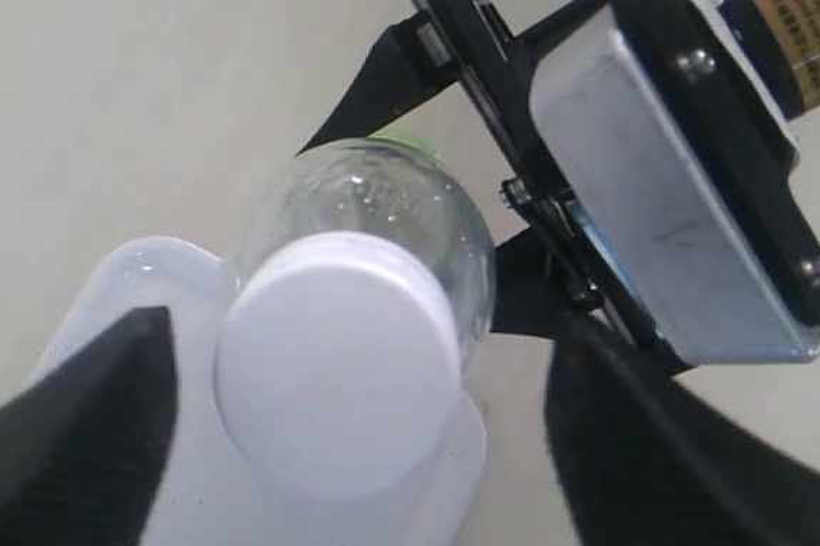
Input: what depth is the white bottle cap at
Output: 10.6cm
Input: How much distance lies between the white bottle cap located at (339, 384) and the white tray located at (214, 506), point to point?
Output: 24.1cm
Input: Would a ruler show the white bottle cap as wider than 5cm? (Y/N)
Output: N
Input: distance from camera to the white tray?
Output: 30.9cm
